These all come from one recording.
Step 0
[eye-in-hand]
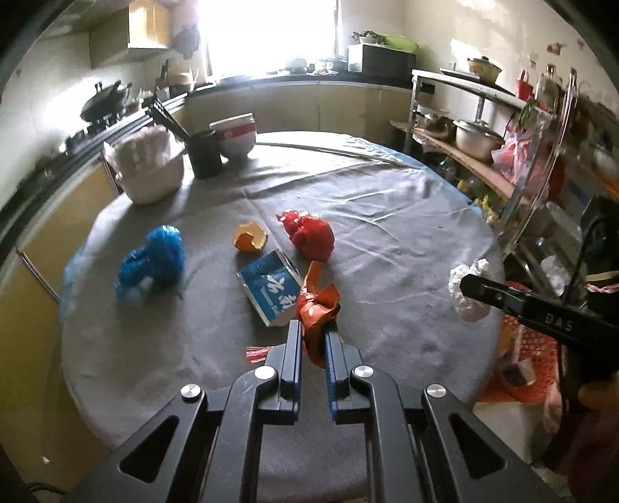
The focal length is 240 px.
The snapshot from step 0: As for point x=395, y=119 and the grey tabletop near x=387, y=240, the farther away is point x=395, y=119.
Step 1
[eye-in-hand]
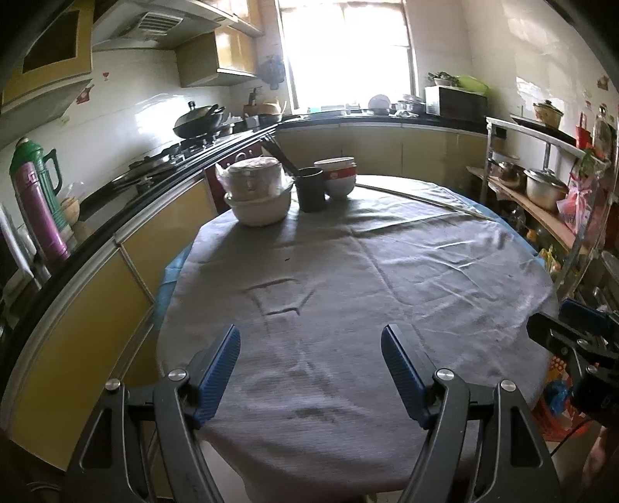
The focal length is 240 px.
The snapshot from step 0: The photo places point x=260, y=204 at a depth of forty centimetres.
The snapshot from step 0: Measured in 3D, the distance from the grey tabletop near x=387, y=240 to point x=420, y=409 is thirty centimetres.
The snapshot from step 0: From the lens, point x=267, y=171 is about forty-nine centimetres away.
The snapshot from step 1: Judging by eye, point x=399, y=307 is thirty-three centimetres from the camera.
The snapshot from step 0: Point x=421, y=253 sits thirty-two centimetres from the camera.
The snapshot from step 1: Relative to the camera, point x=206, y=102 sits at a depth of one hundred forty-two centimetres.
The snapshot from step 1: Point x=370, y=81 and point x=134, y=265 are two hundred twenty-two centimetres apart.
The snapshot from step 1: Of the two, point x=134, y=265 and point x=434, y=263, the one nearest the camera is point x=434, y=263.
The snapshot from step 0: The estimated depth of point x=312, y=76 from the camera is one hundred sixteen centimetres.
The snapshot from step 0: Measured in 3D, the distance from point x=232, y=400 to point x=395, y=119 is one hundred eighty-two centimetres.
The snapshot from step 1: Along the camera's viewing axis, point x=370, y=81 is one hundred fifty-nine centimetres out.
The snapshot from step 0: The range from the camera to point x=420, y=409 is six centimetres.
